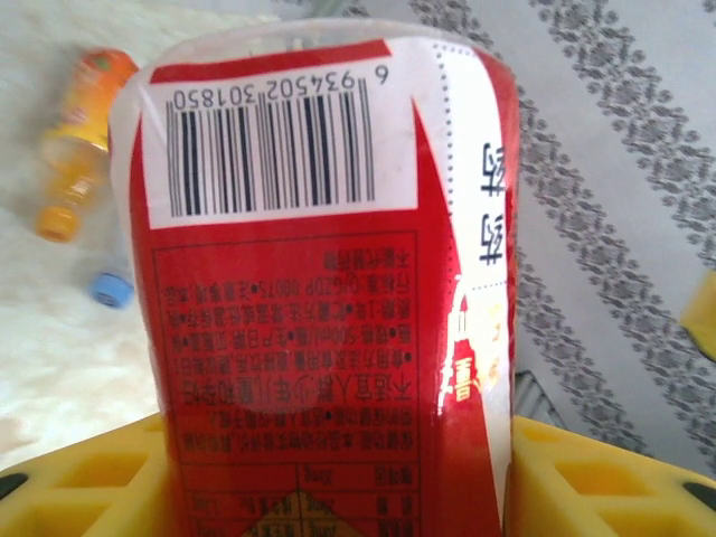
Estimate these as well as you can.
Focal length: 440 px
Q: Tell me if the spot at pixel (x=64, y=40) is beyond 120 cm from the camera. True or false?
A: False
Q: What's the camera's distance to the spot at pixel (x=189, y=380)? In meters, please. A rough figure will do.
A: 0.06 m
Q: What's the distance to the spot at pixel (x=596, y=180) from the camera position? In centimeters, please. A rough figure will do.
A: 62 cm
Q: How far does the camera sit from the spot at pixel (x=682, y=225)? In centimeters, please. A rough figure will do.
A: 57 cm
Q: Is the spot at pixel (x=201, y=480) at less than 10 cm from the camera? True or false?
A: True
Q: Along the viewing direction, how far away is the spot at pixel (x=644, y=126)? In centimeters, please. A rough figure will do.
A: 56 cm
